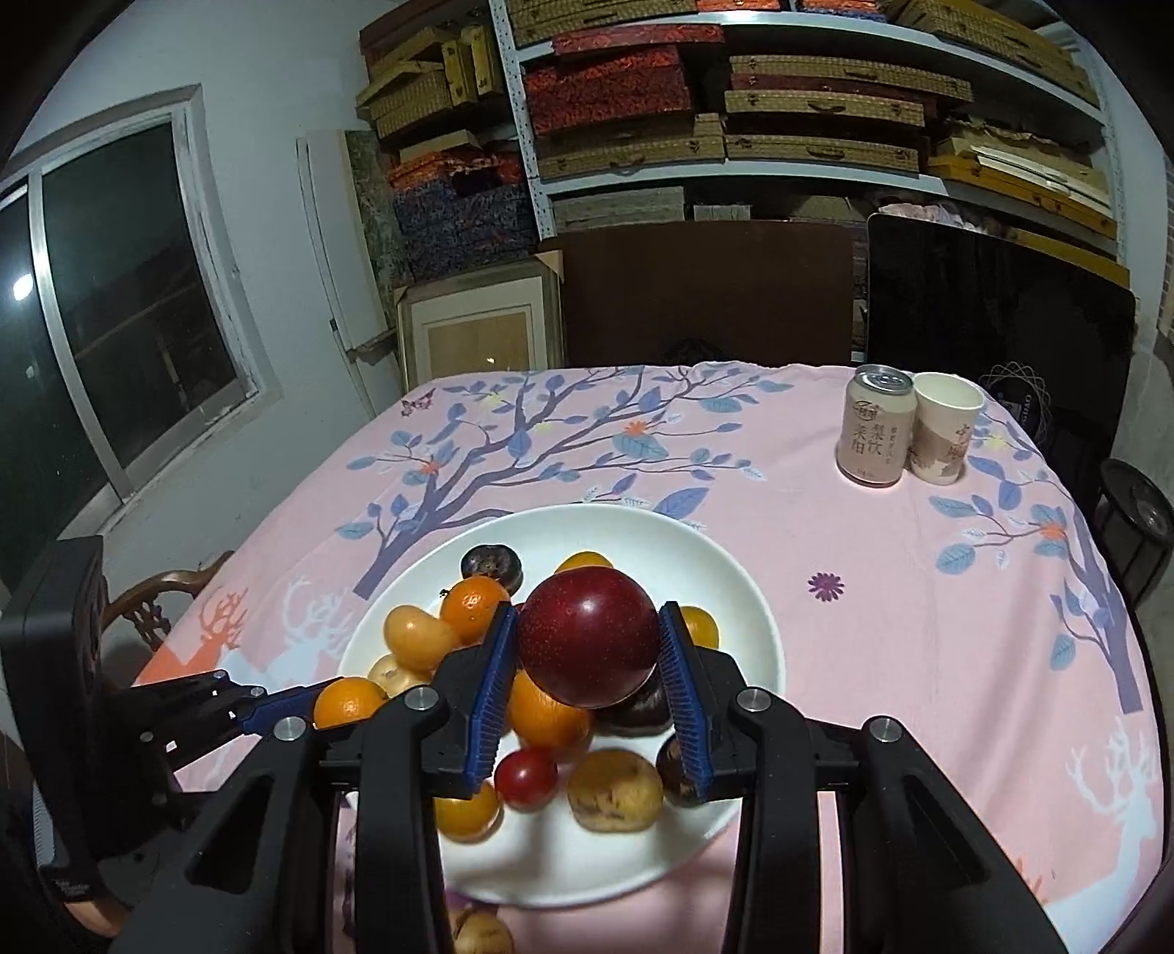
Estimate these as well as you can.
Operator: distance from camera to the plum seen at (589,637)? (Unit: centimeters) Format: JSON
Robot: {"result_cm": 10.5}
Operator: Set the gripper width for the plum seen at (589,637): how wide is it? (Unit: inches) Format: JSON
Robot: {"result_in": 1.5}
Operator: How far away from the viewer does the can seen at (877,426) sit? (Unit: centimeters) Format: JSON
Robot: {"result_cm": 30.3}
